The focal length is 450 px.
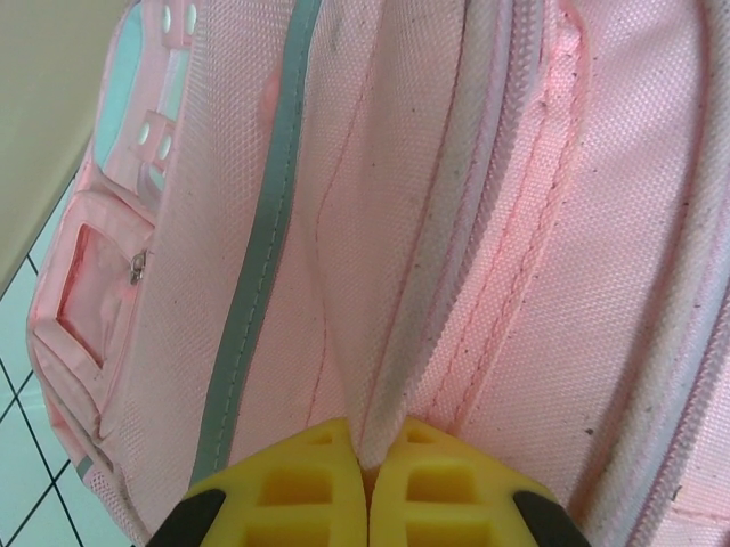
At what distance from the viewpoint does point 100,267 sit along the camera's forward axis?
266 millimetres

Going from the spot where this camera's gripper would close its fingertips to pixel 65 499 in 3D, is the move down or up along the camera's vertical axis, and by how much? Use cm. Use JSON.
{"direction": "down", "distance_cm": 16.0}

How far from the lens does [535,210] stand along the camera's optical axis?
3.13 inches

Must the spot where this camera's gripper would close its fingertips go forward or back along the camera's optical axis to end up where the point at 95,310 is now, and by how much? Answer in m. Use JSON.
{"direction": "forward", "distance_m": 0.174}

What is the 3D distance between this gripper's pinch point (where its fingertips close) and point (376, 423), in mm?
21

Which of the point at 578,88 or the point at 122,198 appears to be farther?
the point at 122,198

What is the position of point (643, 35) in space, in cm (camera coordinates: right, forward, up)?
(5.0, 7.9, 4.2)

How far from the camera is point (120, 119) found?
258mm

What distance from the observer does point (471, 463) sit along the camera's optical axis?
71mm

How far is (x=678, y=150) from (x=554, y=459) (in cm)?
5.7

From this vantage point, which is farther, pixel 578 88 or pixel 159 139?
pixel 159 139

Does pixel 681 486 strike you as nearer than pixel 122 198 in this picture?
Yes

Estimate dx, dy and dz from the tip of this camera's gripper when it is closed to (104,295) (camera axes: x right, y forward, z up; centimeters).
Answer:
(-15.3, 16.9, 2.3)

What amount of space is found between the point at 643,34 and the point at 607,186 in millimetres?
28

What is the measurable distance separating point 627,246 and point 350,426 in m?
0.058

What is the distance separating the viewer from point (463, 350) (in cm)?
8.0

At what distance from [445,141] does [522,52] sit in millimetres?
19

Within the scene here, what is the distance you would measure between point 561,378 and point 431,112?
51 millimetres

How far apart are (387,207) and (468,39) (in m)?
0.030

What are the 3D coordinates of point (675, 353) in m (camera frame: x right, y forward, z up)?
(0.051, 0.072, -0.013)

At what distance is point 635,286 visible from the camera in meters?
0.076

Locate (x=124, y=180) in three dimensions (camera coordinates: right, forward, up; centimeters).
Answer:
(-13.5, 25.4, 5.4)

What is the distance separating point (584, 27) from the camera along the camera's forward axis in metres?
0.080

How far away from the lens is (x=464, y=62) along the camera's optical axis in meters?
0.072

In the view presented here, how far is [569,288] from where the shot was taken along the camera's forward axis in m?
0.080
